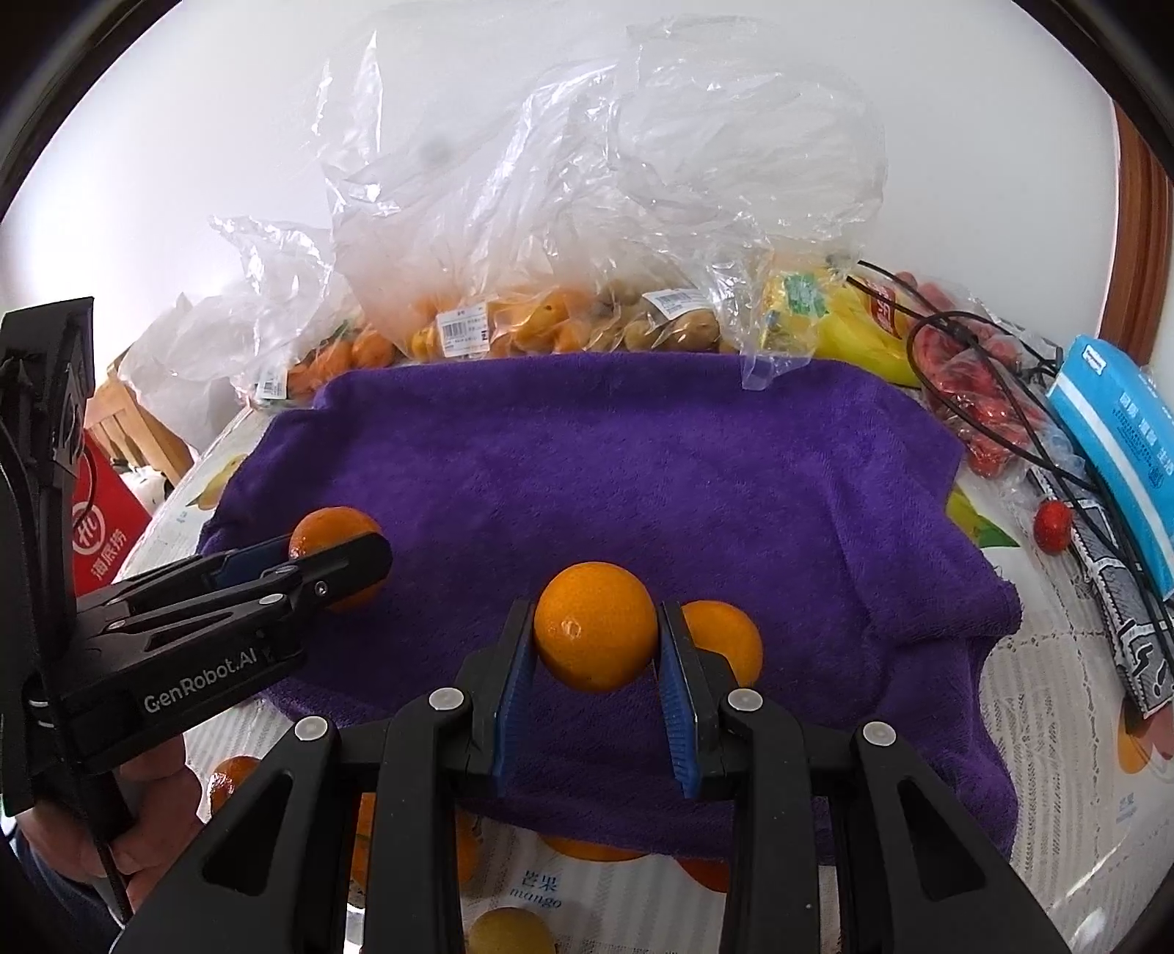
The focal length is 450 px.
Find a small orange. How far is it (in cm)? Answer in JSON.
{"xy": [596, 614], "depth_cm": 10.0}
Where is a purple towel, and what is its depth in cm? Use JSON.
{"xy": [797, 501], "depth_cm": 18.5}
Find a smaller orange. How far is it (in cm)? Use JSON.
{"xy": [323, 528], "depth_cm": 15.4}
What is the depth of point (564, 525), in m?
0.20
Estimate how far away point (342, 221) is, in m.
0.17
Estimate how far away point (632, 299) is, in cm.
28.3
